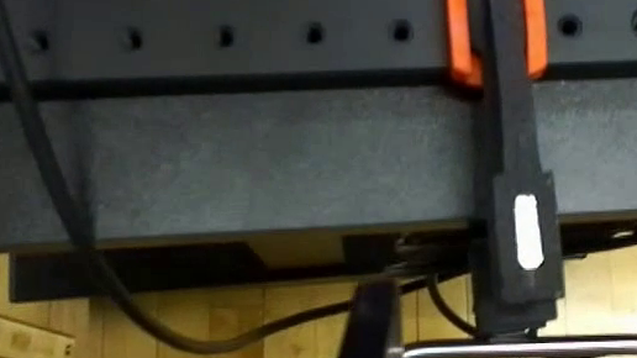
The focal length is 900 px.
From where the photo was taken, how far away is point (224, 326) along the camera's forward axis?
104.6cm

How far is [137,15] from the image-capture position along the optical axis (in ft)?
0.89

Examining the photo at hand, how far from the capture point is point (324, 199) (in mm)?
270

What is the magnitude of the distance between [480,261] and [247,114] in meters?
0.08

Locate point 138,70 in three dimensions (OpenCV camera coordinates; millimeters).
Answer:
(-49, -30, 268)

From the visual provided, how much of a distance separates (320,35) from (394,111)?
3.1cm

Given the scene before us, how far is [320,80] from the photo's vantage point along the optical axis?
27.0 cm

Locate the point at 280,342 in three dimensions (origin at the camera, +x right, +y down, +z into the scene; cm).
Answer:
(-4.0, 18.5, 103.7)

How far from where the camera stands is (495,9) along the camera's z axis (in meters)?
0.24

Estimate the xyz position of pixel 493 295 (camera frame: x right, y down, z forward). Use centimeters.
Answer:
(4.5, 3.0, 22.9)

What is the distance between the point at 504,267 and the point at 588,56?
0.08 meters

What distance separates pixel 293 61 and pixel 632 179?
10.8 cm

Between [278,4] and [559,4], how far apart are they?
83 millimetres

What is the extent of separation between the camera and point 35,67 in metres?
0.27

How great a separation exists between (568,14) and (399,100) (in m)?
0.06

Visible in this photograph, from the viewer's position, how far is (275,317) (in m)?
1.04

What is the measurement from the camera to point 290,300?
104.5cm

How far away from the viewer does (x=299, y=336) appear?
1.04 m
